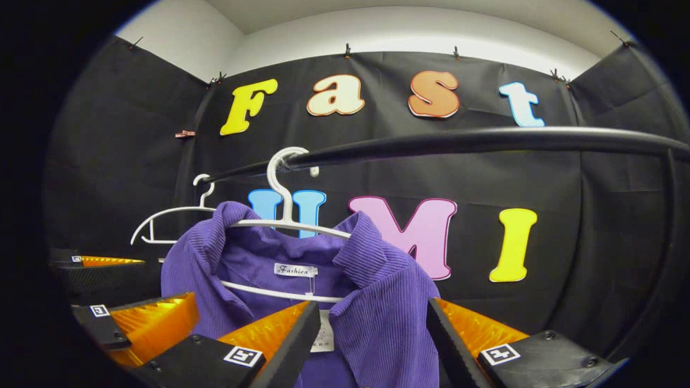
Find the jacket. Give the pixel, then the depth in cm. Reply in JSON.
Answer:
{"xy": [377, 335], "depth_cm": 22.7}

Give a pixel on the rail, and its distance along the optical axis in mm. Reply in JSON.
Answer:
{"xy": [481, 140], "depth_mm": 120}

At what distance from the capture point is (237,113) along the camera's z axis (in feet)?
2.950

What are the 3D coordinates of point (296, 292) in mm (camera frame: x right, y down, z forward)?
(-64, 138, 251)

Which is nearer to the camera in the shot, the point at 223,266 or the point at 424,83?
the point at 223,266

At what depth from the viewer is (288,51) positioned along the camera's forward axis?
1025 millimetres

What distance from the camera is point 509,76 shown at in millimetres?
646

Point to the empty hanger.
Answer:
(204, 194)

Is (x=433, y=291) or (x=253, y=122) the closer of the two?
(x=433, y=291)

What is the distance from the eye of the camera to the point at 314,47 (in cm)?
99.3

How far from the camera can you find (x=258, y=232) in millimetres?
252

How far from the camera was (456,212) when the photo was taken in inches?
25.10

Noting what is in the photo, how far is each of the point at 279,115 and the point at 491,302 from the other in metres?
1.139

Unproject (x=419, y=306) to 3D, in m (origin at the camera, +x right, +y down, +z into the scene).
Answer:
(0.085, 0.152, 0.223)

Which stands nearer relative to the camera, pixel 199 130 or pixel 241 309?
pixel 241 309

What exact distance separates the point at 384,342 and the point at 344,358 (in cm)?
8.5

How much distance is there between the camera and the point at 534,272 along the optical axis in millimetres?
523

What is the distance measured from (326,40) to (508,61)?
3.305ft

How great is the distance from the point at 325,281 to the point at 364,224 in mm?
100

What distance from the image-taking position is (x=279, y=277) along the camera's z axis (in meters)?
0.254
